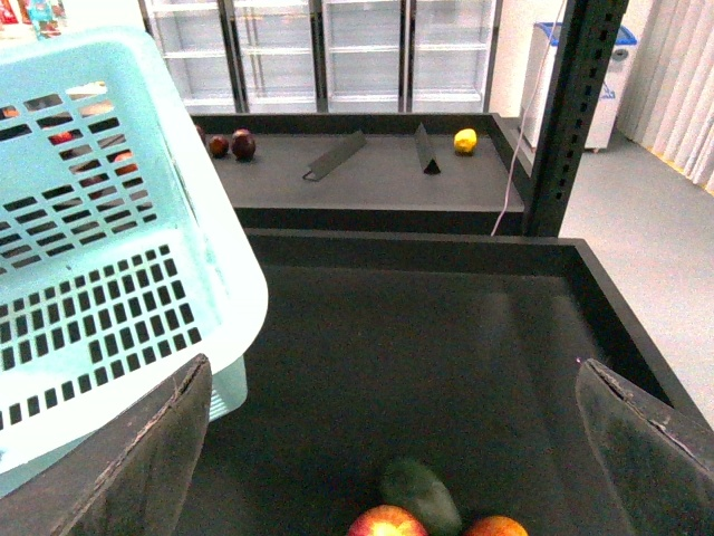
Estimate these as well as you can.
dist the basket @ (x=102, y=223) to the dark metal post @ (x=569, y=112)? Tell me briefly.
That's roughly 676 mm.

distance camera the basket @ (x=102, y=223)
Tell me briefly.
It's about 415 mm away.

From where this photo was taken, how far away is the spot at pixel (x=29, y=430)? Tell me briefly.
The camera is 167 mm from the spot at pixel (x=29, y=430).

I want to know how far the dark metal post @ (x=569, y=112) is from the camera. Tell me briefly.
I'd say 699 mm.

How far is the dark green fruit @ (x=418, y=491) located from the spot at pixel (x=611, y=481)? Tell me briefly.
I'd say 401 mm.

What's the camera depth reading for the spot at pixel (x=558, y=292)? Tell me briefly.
Somewhere near 802 mm.

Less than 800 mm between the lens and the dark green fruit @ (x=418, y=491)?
yes

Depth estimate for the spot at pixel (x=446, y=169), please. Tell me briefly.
The depth is 1269 mm.

